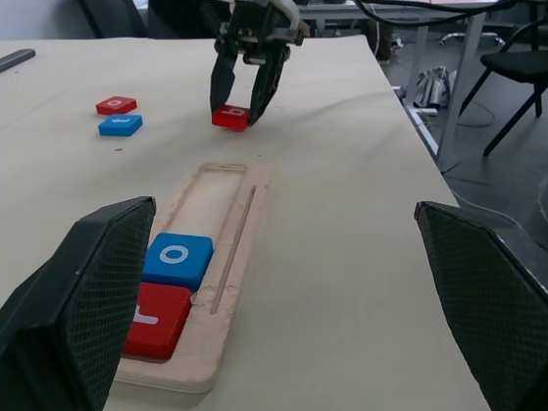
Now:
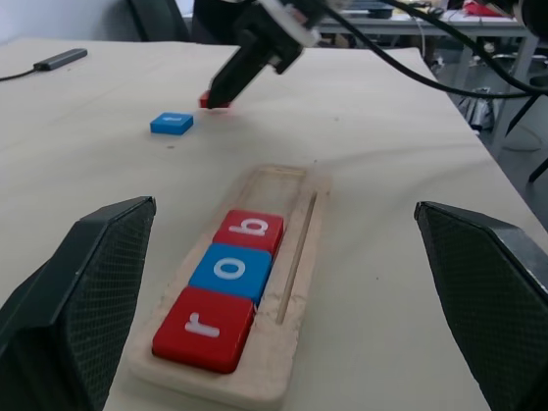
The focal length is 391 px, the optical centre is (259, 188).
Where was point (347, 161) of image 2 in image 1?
[288, 154]
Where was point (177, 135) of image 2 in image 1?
[126, 137]
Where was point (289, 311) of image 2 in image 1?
[223, 300]
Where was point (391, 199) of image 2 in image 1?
[326, 188]
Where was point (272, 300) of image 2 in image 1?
[207, 292]
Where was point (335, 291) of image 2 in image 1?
[268, 279]
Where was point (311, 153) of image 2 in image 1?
[255, 148]
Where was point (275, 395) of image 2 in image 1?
[206, 377]
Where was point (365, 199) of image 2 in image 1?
[302, 190]
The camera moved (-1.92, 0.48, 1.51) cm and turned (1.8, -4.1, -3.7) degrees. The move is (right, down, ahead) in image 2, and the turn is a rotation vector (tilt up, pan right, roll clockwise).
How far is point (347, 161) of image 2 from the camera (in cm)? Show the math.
Match in image 1: (288, 154)
Lens distortion: small
Corrected for the turn = (288, 154) rotated by (-1.8, 4.1, 3.7) degrees = (318, 169)
Shift in x = 318 - 347 = -29 px
Pixels from centre = 318 - 259 = 59 px
Depth = (focal length × move right - pixels from centre × move ahead) / shift = (391 × (-1.92) - 59 × 1.51) / (-29) = (-750.72 - 89.09) / (-29) = -839.81 / (-29) = 29.0 cm
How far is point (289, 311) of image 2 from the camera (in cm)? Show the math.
Match in image 1: (223, 300)
Lens distortion: small
Corrected for the turn = (223, 300) rotated by (-1.8, 4.1, 3.7) degrees = (243, 311)
Shift in x = 243 - 289 = -46 px
Pixels from centre = 243 - 259 = -16 px
Depth = (focal length × move right - pixels from centre × move ahead) / shift = (391 × (-1.92) - (-16) × 1.51) / (-46) = (-750.72 - (-24.16)) / (-46) = -726.56 / (-46) = 15.8 cm
